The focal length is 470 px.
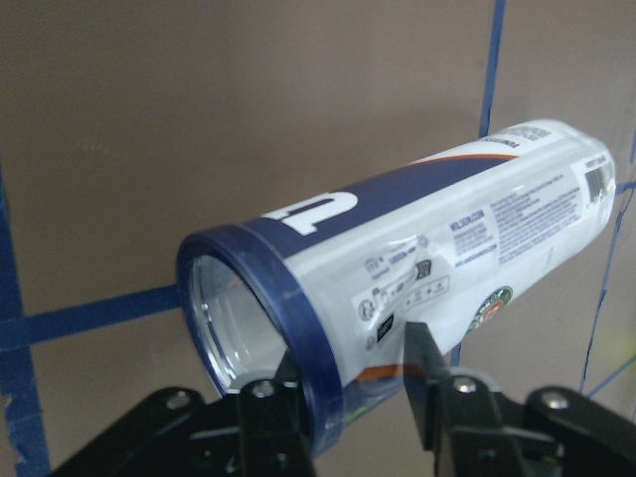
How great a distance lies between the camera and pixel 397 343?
13.4 centimetres

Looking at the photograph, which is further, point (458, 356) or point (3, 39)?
point (458, 356)

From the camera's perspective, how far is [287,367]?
125mm

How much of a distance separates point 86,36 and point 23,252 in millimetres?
66

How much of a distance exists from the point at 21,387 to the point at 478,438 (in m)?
0.139

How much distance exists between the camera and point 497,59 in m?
0.255

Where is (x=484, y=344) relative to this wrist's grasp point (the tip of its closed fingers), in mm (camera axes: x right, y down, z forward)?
(101, 38, 170)

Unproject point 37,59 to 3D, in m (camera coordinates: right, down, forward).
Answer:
(-0.079, -0.049, 0.127)

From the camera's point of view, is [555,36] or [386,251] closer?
[386,251]

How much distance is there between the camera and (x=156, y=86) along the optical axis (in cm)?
14.9

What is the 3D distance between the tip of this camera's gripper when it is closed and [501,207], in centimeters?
7.0

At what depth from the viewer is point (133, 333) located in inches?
6.49

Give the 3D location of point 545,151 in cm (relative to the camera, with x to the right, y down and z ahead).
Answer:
(9.0, -3.5, 19.1)

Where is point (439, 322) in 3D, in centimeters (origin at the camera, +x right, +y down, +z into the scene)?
(3.5, 2.7, 14.5)

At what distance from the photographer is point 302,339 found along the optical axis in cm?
11.2

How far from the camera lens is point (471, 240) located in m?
0.149

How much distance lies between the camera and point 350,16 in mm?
188

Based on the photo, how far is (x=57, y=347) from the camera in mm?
150

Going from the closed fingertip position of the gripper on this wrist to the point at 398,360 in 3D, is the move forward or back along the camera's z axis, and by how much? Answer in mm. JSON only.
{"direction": "back", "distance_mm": 22}

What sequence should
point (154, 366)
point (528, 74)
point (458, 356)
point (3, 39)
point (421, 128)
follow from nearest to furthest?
point (3, 39), point (154, 366), point (421, 128), point (528, 74), point (458, 356)

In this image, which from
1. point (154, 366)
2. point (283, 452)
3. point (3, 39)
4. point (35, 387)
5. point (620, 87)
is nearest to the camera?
point (283, 452)

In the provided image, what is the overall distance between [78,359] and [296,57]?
0.436 ft

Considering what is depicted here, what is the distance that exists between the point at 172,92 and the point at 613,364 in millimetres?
580

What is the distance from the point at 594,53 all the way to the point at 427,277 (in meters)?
0.281

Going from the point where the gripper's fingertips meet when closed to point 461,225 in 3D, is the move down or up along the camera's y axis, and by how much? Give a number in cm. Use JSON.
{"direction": "up", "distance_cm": 4.2}

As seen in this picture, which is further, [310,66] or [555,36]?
[555,36]
